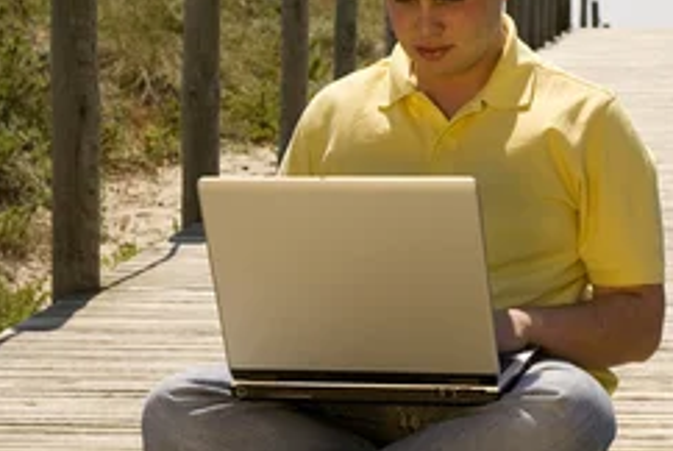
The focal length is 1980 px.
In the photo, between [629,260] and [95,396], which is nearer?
[629,260]

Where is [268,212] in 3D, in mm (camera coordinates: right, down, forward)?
(-100, -19, 2917)

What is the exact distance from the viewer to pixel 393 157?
3.34m

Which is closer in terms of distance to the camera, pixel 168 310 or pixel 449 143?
pixel 449 143

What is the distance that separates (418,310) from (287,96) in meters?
5.93

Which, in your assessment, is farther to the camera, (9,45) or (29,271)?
(9,45)

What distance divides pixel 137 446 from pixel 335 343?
4.10 ft

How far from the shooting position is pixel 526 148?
3.26 meters

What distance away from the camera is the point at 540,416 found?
312cm

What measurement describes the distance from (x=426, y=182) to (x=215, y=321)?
2.94m

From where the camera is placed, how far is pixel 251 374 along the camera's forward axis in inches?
125

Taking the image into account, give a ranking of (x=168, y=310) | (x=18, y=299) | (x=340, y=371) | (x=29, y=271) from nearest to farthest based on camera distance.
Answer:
(x=340, y=371)
(x=168, y=310)
(x=18, y=299)
(x=29, y=271)

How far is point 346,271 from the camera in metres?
2.95

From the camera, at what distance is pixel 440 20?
3131mm

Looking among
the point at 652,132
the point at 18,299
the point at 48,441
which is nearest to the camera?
the point at 48,441

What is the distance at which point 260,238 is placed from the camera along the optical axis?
2.95 metres

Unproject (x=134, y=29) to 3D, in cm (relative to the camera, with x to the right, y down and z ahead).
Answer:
(-140, -136, 1379)

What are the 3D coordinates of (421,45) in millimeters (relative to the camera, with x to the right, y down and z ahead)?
(136, -287, 3163)

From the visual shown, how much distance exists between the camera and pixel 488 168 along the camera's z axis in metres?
3.28

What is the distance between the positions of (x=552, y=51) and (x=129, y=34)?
21.5 feet

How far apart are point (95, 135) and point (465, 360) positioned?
3.26 m

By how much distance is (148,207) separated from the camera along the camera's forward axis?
1068cm

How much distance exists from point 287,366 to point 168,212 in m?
7.45
